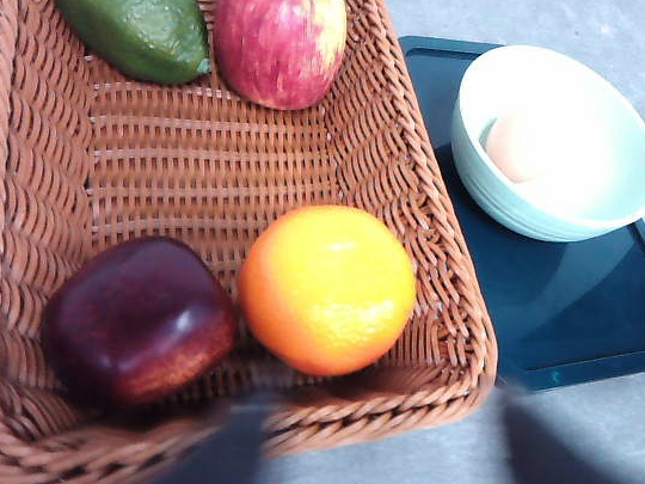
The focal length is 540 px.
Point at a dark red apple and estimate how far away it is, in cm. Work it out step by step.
Position in the image: (141, 320)
Endpoints: (90, 260), (181, 388)
Span in the image = sqrt((181 - 90)^2 + (388 - 260)^2) = 157 px
Actual span ≈ 5.6 cm
Distance = focal length * actual span / span in the image = 540 * 5.6 / 157 = 19.3 cm
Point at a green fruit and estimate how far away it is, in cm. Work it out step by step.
Position in the image: (141, 22)
Endpoints: (74, 29), (206, 29)
Span in the image = 206 - 74 = 132 px
Actual span ≈ 6.5 cm
Distance = focal length * actual span / span in the image = 540 * 6.5 / 132 = 26.6 cm
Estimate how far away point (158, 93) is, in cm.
30.6
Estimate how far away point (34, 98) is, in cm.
23.9
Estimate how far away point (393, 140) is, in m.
0.29
